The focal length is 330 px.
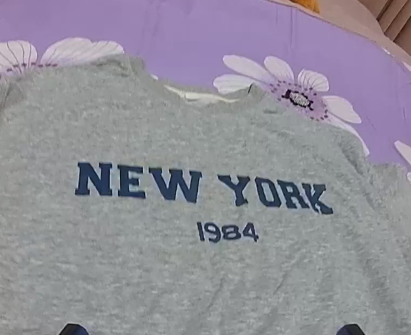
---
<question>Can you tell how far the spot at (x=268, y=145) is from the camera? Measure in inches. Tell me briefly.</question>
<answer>Estimated at 12.5 inches.</answer>
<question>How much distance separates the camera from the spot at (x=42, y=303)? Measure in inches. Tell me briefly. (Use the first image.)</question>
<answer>I'd say 5.8 inches.</answer>
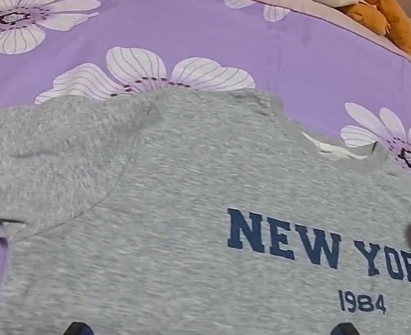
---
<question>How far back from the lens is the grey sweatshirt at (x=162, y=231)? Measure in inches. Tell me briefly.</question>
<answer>Around 7.8 inches.</answer>
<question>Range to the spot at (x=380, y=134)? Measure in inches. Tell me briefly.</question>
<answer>The camera is 16.3 inches from the spot at (x=380, y=134).</answer>
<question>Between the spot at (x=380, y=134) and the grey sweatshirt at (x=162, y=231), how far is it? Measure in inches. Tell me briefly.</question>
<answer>My estimate is 14.1 inches.</answer>
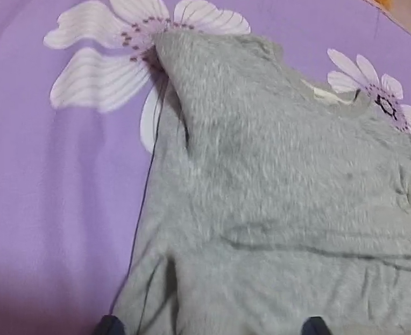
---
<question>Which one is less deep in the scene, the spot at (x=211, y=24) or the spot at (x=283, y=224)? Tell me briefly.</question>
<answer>The spot at (x=283, y=224) is closer to the camera.</answer>
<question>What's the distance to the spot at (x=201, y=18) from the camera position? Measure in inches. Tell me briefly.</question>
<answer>Depth: 13.7 inches.</answer>
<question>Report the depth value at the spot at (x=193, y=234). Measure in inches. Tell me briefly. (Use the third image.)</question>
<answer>I'd estimate 7.2 inches.</answer>
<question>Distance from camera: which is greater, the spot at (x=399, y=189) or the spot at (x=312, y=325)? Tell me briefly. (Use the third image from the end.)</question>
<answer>Farther: the spot at (x=399, y=189)</answer>
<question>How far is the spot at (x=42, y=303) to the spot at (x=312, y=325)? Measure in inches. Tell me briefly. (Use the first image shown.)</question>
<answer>Roughly 6.6 inches.</answer>
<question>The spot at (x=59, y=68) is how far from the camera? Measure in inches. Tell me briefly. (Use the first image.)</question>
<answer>That's 12.2 inches.</answer>
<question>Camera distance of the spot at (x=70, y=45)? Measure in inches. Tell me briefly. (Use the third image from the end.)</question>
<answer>Its depth is about 14.4 inches.</answer>
